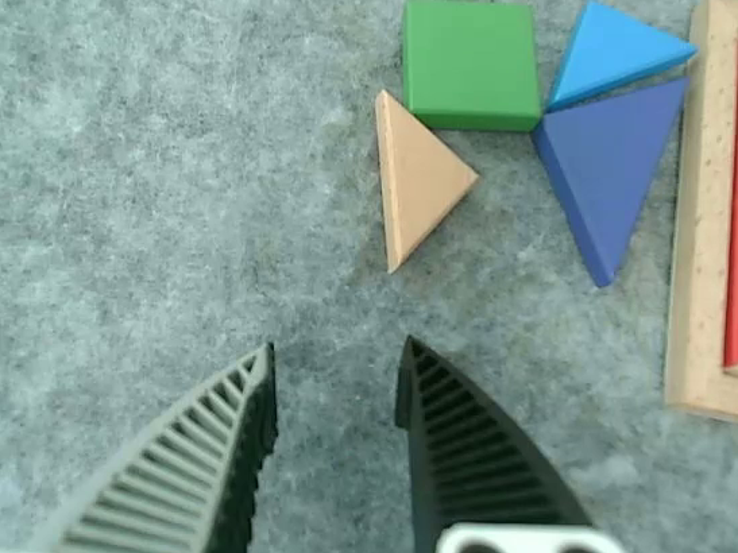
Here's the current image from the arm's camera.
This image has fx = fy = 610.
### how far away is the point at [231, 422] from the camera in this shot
Roughly 0.105 metres from the viewpoint.

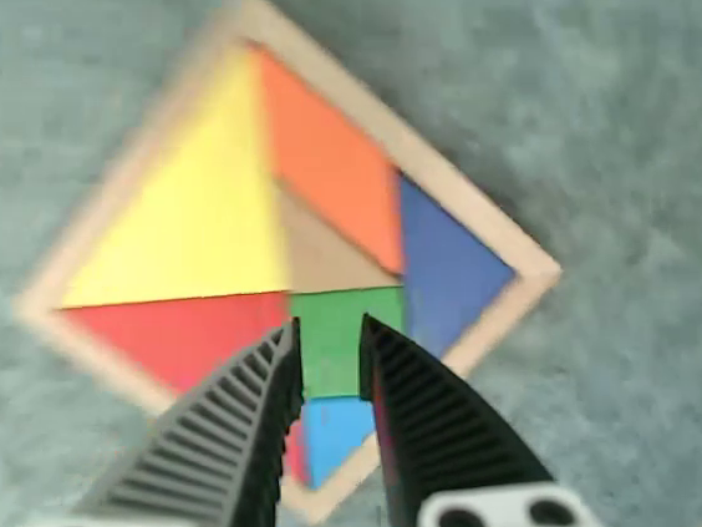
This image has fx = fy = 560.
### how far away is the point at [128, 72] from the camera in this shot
Roughly 0.163 metres from the viewpoint.

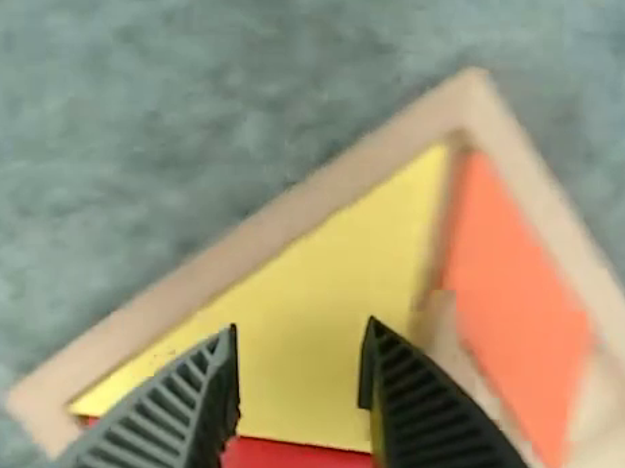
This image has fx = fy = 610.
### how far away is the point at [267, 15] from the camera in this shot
Roughly 0.136 metres from the viewpoint.

